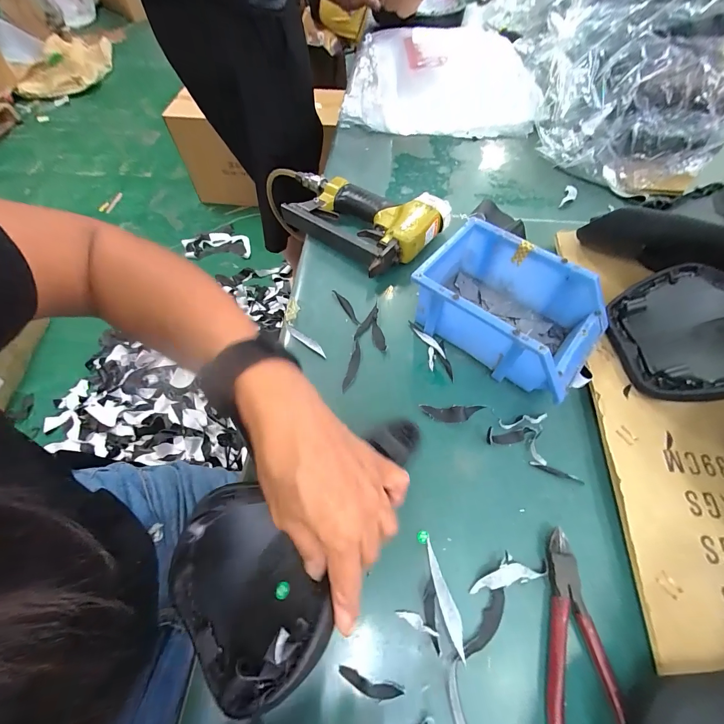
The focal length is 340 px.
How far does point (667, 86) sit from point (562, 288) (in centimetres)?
40.6

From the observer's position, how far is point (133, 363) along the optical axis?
1.14 metres

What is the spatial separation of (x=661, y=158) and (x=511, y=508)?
602 millimetres

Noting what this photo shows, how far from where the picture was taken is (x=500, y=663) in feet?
0.80

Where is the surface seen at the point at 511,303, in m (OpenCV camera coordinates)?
(0.180, -0.071, 0.408)

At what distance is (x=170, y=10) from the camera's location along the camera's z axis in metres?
0.64

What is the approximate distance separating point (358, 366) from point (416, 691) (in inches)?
10.46

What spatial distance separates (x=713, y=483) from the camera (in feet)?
0.95

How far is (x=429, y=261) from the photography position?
347 millimetres

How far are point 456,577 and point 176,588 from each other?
8.41 inches

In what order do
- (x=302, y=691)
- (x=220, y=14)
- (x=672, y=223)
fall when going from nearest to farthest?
(x=302, y=691)
(x=672, y=223)
(x=220, y=14)

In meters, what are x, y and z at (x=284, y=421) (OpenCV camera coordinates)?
(-0.044, 0.034, 0.191)

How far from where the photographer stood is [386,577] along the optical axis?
27.1 centimetres

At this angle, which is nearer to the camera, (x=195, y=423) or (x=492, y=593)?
(x=492, y=593)

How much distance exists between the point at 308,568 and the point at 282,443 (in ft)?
0.32

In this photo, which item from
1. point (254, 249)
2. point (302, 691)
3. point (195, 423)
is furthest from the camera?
point (254, 249)

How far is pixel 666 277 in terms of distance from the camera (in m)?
0.34

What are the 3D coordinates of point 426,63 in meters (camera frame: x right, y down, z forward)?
(0.143, -0.663, 0.751)

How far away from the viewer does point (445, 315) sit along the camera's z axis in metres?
0.35

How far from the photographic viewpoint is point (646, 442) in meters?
0.31

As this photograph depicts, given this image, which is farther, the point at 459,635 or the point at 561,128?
the point at 561,128

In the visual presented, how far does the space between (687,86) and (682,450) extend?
1.665ft

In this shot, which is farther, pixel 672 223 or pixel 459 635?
pixel 672 223
